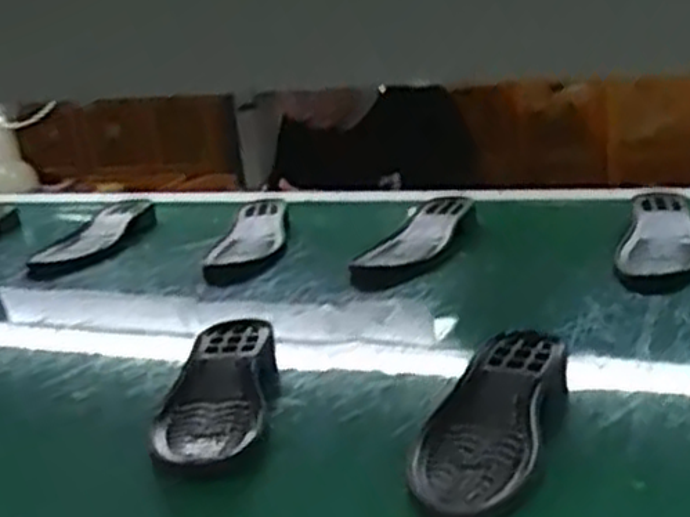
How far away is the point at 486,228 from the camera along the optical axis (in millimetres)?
1043

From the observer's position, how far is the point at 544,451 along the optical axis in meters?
0.58

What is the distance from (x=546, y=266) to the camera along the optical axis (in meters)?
1.02

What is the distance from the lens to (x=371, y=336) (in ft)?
4.40

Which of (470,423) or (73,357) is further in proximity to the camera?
(73,357)

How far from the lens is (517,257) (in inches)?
39.94

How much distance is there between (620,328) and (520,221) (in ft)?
0.96

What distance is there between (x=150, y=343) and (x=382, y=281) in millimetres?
832

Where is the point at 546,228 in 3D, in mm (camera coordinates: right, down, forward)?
(216, -32, 1037)

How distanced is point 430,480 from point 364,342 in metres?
0.77

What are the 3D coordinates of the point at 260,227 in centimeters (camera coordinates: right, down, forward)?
(-10.0, -3.7, 116.0)

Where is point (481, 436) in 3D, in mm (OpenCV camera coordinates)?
(85, 111, 604)

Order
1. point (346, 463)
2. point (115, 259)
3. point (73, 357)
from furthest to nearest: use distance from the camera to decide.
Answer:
point (73, 357), point (115, 259), point (346, 463)

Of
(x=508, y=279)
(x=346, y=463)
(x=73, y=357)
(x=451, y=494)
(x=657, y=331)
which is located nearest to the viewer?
(x=451, y=494)

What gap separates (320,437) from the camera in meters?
0.65

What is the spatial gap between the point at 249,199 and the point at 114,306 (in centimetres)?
41.3

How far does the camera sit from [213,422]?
2.196 feet

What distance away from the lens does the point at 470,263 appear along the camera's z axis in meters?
1.00

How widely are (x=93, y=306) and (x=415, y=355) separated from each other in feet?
1.73

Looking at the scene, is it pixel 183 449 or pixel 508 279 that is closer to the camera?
pixel 183 449

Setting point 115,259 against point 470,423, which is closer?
point 470,423

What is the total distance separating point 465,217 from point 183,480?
21.81 inches

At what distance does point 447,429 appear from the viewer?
0.62 metres
